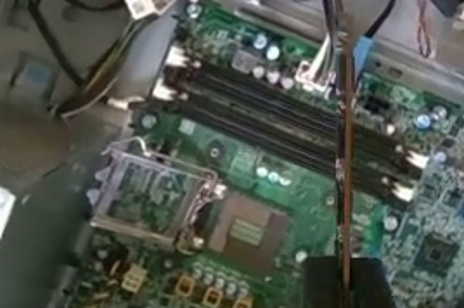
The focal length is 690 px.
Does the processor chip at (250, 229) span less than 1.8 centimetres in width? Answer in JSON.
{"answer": false}

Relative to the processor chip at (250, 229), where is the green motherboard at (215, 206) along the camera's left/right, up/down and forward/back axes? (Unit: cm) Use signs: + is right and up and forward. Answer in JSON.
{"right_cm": -2.1, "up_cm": 1.4, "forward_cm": -0.1}

